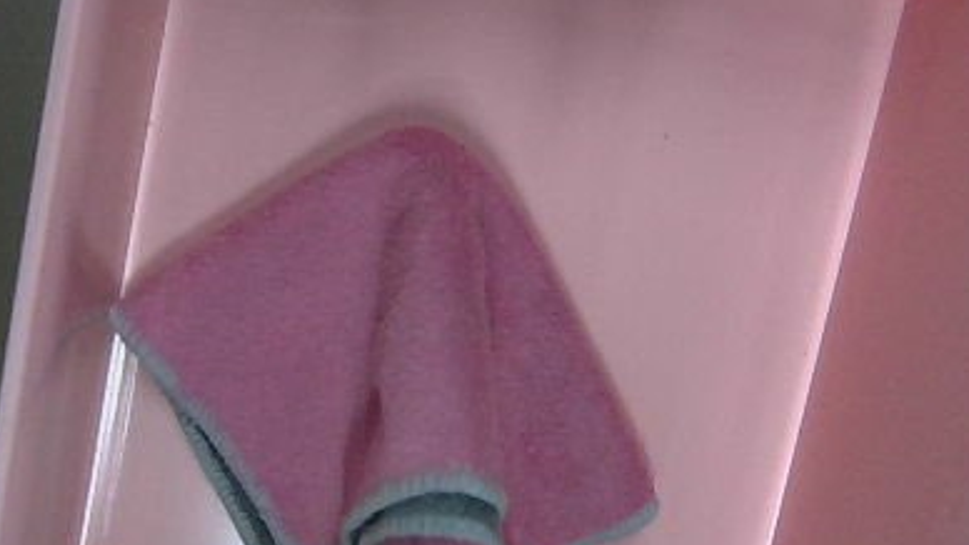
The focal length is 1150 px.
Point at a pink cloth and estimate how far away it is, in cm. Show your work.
Location: (375, 363)
Opposite edges: (230, 509), (578, 323)
Apparent span = sqrt((578 - 230)^2 + (509 - 323)^2) = 395 px
True span ≈ 12.1 cm
Depth = focal length * true span / apparent span = 1150 * 12.1 / 395 = 35.2 cm
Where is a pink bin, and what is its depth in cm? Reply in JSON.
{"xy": [790, 23], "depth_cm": 35.8}
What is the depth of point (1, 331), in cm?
34.4
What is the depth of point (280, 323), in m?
0.34
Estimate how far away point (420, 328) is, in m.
0.33
